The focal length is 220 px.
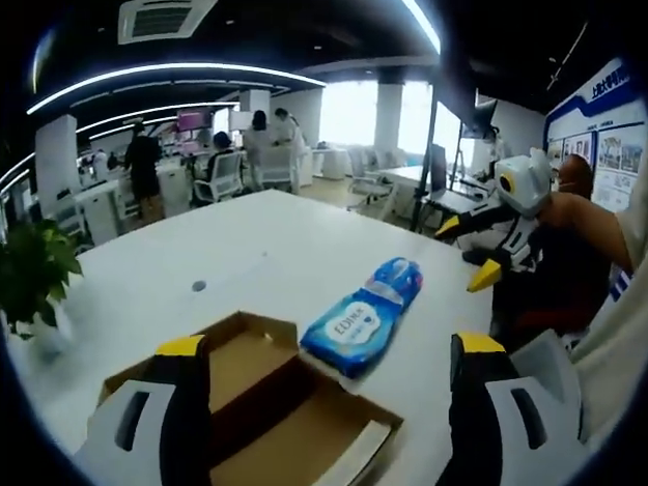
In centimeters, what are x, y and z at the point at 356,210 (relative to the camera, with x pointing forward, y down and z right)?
(307.9, -45.9, 45.7)

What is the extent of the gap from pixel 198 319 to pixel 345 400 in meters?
0.323

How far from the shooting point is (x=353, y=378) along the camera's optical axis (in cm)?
29.2

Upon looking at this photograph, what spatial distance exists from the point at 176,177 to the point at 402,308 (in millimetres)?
3026

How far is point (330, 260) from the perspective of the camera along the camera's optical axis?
59.9 cm

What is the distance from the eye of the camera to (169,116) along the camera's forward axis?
14.436 ft

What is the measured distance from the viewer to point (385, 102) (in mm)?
4100

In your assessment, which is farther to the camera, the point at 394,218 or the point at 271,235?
the point at 394,218

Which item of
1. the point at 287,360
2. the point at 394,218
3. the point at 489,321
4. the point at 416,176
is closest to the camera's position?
the point at 287,360

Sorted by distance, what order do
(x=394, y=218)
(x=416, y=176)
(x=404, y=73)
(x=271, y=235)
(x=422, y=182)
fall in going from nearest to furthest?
1. (x=271, y=235)
2. (x=422, y=182)
3. (x=416, y=176)
4. (x=394, y=218)
5. (x=404, y=73)

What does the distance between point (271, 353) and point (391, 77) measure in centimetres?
535.3

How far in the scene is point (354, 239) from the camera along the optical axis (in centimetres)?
71.4

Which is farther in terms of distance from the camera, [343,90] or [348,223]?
[343,90]

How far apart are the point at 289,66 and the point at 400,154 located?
331.3 cm

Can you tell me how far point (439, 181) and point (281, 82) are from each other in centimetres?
579.0

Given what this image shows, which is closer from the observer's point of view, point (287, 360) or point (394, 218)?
point (287, 360)

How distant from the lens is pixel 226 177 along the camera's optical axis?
7.877 feet

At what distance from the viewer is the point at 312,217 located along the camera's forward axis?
87.9 cm

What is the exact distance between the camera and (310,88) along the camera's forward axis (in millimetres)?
4984

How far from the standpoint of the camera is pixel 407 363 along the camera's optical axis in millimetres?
315

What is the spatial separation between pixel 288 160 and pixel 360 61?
8.763 ft

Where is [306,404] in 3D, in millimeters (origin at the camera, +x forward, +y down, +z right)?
(249, 230, -27)

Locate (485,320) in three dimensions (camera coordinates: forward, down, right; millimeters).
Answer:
(384, 183, 375)
